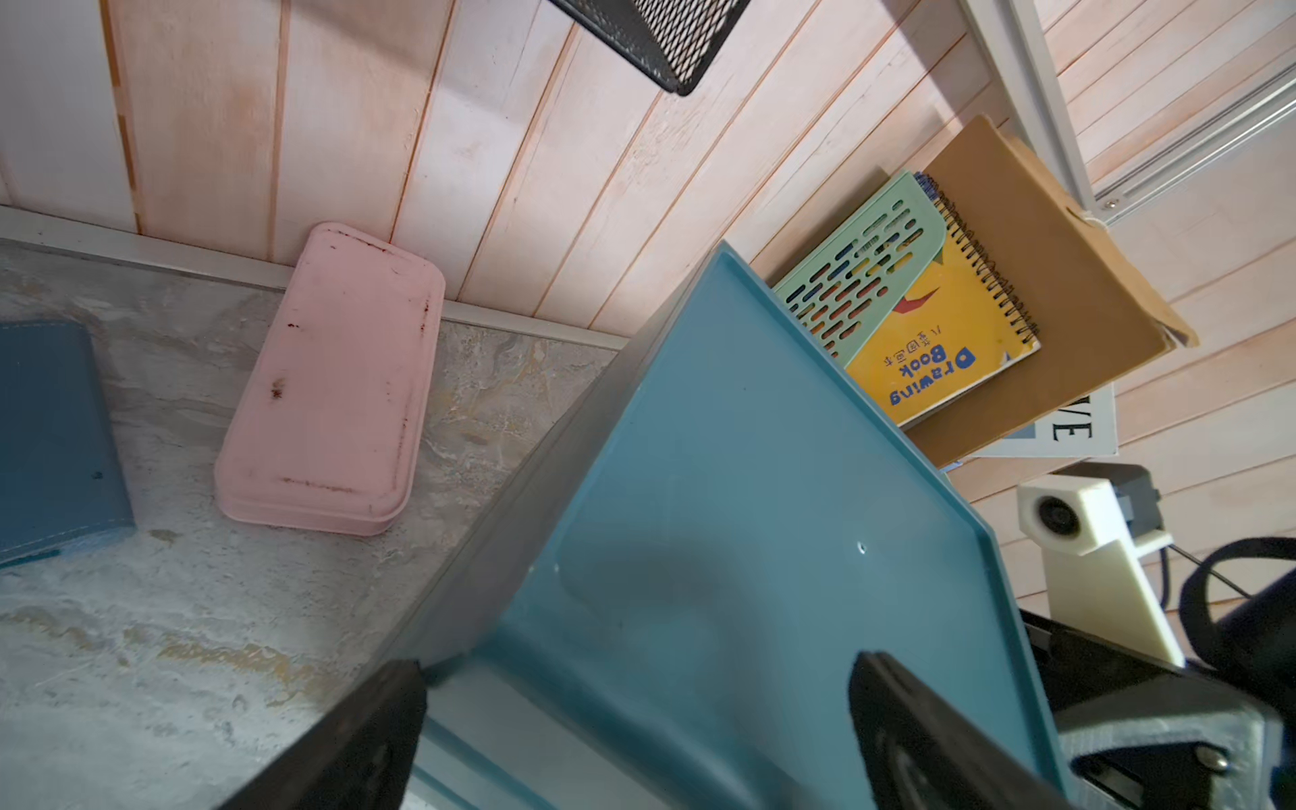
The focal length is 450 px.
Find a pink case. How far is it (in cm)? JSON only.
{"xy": [326, 428], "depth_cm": 25.5}
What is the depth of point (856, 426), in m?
0.198
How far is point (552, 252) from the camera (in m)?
0.411
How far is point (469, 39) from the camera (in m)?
0.268
